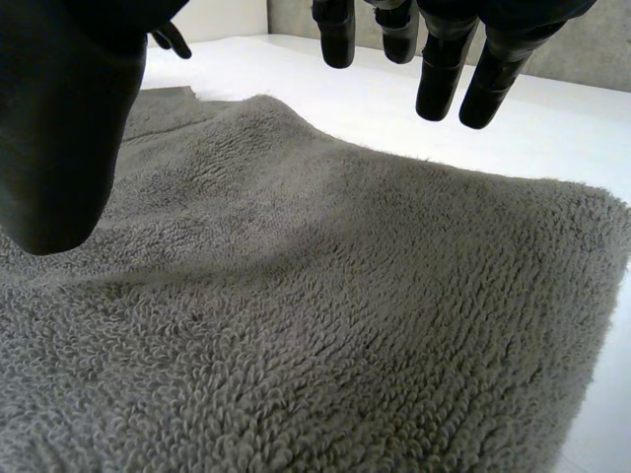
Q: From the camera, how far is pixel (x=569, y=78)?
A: 52.5 cm
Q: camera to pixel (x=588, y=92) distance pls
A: 48.4 cm
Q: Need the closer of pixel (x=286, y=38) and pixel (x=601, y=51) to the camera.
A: pixel (x=601, y=51)
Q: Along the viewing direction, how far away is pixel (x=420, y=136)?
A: 33.1 cm
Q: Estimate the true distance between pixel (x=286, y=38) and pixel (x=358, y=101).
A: 49.3 cm
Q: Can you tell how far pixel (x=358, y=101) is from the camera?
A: 41.3 cm
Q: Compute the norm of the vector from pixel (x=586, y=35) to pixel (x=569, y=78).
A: 5.2 cm
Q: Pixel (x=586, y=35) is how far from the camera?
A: 49.6 cm
